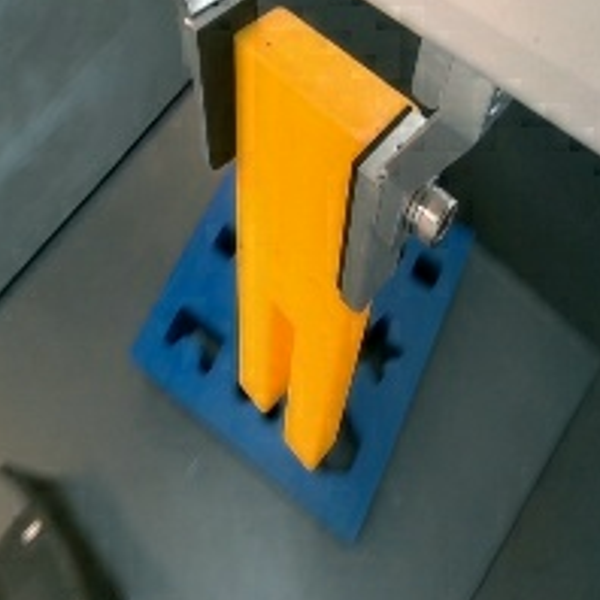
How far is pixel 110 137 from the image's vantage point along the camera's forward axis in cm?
52.7

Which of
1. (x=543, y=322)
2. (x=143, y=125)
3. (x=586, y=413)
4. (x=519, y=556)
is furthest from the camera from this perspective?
(x=143, y=125)

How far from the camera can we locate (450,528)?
41.2cm

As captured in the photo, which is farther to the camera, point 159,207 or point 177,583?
point 159,207

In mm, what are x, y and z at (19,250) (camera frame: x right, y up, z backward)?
(-307, 41, -497)

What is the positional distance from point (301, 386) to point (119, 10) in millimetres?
467

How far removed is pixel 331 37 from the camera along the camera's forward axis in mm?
489

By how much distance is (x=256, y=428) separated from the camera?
0.395m

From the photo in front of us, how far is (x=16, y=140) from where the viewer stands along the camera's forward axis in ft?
1.586

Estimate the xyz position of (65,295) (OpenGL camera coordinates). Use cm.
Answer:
(-25.5, 0.4, -49.6)

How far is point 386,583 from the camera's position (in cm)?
40.3

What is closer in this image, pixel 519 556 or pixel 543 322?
pixel 519 556

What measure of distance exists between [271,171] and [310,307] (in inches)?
1.51

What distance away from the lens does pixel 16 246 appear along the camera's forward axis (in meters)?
0.495

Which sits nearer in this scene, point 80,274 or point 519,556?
point 519,556

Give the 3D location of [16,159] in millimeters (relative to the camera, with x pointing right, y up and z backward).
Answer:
(-304, 114, -485)

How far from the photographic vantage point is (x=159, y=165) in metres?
0.536

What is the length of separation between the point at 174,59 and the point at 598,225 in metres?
0.454

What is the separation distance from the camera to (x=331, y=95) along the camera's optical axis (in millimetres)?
125

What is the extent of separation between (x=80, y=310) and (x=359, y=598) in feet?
1.141

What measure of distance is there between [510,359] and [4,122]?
0.540 metres

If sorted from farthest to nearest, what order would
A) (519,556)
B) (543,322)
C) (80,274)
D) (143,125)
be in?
(143,125)
(80,274)
(543,322)
(519,556)

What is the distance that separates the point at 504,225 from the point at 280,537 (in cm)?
29.9
